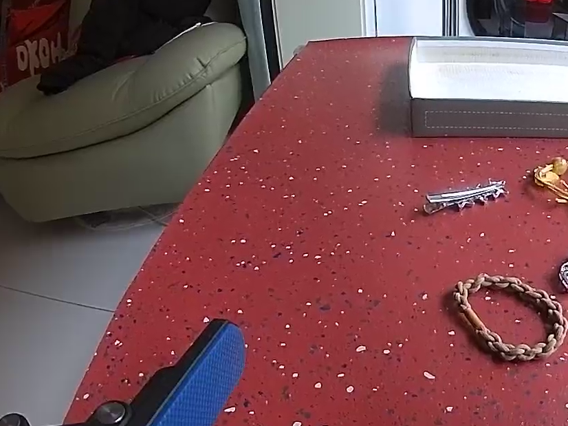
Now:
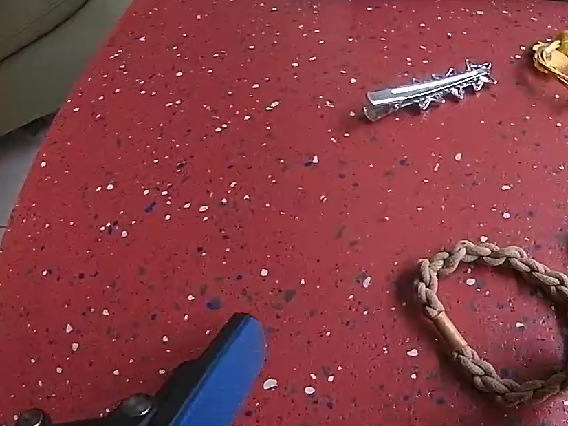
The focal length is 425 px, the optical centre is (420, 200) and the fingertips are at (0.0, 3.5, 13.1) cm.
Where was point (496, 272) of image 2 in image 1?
[503, 293]
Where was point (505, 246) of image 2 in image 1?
[508, 277]
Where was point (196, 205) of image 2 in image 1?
[312, 255]
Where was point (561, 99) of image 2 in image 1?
[551, 201]
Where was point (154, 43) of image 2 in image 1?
[266, 155]
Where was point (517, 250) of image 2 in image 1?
[516, 279]
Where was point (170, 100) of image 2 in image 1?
[286, 194]
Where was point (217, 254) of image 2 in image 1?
[328, 281]
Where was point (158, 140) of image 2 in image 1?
[280, 217]
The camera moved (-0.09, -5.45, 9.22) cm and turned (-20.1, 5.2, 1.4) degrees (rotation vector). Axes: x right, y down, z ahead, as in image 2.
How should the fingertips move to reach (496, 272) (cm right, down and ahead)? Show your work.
In image 1: (503, 293)
Lens distortion: small
Without the rotation = (503, 293) rotated by (20.1, -5.2, -1.4) degrees = (463, 140)
Shift in y = 140 − 272 = -132 px
Pixels from centre = 140 − 200 = -60 px
Depth = (focal length × move down − pixels from centre × move ahead) / shift = (425 × (-5.45) − (-60) × 9.22) / (-132) = (-2316.25 − (-553.2)) / (-132) = -1763.05 / (-132) = 13.4 cm
Right of the camera = (x − centre x) × depth / focal length = (496 − 420) × 13.4 / 425 = 2.4 cm
Down from the camera = (y − centre y) × depth / focal length = (272 − 200) × 13.4 / 425 = 2.3 cm
From the fingertips = (right, down, depth) − fingertips = (2.4, 2.3, 13.4) − (0.0, 3.5, 13.1) = (2.4, -1.2, 0.3) cm
Between the fingers? maybe
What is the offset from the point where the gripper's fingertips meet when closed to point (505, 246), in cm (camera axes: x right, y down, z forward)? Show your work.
In image 1: (508, 277)
Lens distortion: small
Without the rotation = (508, 277) rotated by (20.1, -5.2, -1.4) degrees = (468, 125)
Shift in y = 125 − 246 = -121 px
Pixels from centre = 125 − 200 = -75 px
Depth = (focal length × move down − pixels from centre × move ahead) / shift = (425 × (-5.45) − (-75) × 9.22) / (-121) = (-2316.25 − (-691.5)) / (-121) = -1624.75 / (-121) = 13.4 cm
Right of the camera = (x − centre x) × depth / focal length = (505 − 420) × 13.4 / 425 = 2.7 cm
Down from the camera = (y − centre y) × depth / focal length = (246 − 200) × 13.4 / 425 = 1.5 cm
From the fingertips = (right, down, depth) − fingertips = (2.7, 1.5, 13.4) − (0.0, 3.5, 13.1) = (2.7, -2.0, 0.3) cm
Between the fingers? no
